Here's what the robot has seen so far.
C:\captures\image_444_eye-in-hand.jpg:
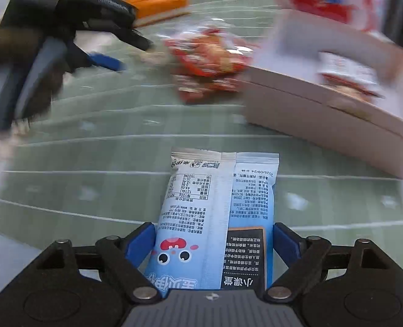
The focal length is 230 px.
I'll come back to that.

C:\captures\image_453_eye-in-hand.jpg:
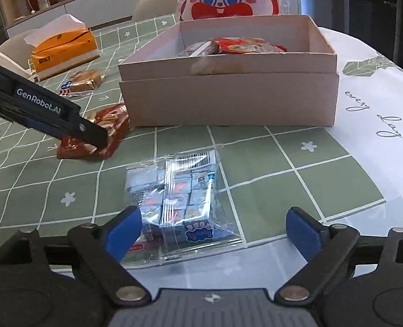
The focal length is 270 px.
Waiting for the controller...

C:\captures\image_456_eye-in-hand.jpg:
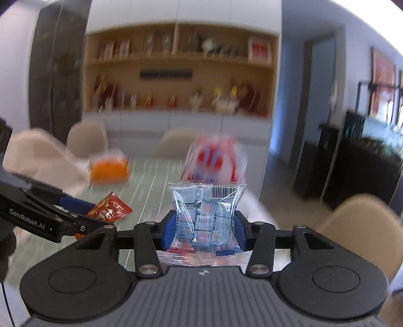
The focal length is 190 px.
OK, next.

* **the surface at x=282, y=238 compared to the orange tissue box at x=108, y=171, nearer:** surface at x=282, y=238
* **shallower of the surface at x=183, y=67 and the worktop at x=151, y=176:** worktop at x=151, y=176
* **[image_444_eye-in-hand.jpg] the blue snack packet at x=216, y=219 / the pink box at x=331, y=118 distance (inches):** 5.4
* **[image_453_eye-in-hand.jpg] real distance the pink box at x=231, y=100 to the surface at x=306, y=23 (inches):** 8.4
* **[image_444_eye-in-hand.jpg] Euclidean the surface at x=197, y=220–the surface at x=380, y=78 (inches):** 13.8
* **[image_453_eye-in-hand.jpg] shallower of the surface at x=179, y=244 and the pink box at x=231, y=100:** surface at x=179, y=244
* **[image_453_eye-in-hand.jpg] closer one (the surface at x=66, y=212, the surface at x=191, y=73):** surface at x=66, y=212
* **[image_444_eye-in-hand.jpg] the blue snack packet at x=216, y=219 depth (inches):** 5.1
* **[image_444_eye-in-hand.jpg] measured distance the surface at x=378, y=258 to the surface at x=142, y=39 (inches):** 11.6
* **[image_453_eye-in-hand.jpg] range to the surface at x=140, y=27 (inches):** 25.5
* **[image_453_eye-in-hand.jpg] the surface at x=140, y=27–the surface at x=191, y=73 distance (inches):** 20.4
